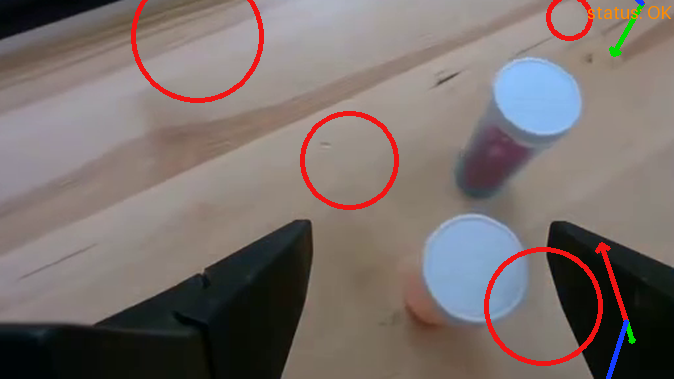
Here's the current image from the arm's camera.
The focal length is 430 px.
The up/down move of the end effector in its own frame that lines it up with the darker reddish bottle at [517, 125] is 0.025 meters up.
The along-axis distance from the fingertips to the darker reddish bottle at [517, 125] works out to 0.021 meters.
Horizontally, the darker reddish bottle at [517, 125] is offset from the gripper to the right.
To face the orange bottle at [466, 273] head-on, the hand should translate 0.006 meters right and 0.003 meters down.
